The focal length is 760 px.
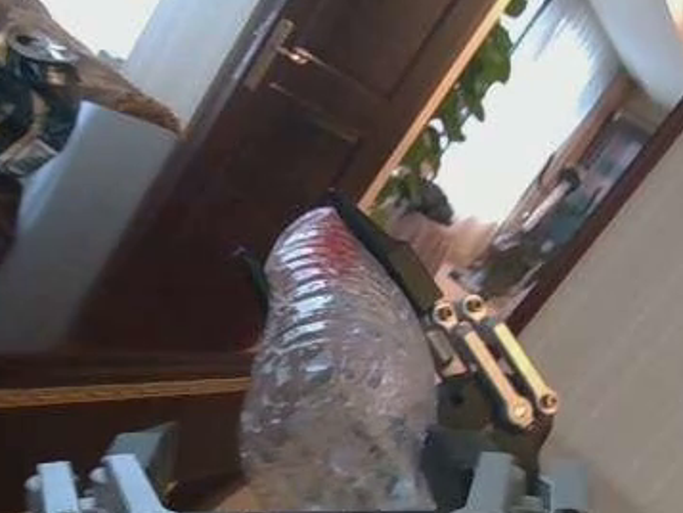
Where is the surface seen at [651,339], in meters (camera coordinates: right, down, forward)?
(0.908, 0.247, 2.345)

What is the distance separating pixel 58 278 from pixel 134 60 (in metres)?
2.301

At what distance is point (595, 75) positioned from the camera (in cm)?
452.5

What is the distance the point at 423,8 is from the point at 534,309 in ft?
3.457

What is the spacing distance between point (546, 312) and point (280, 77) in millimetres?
1137

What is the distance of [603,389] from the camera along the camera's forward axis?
2.427 metres

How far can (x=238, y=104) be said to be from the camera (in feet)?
7.686

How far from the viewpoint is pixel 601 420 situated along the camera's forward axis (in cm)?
245.2

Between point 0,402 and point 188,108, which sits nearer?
point 0,402

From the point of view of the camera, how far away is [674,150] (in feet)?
7.743

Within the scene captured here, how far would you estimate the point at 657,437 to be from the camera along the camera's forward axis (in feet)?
7.630

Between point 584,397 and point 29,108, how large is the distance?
2.253 meters

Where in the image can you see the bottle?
[337,368]

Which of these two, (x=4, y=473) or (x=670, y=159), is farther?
(x=670, y=159)

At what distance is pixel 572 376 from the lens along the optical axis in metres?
2.464

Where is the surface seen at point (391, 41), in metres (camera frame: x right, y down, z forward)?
(0.158, -0.716, 2.567)

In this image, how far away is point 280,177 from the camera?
262.3 centimetres
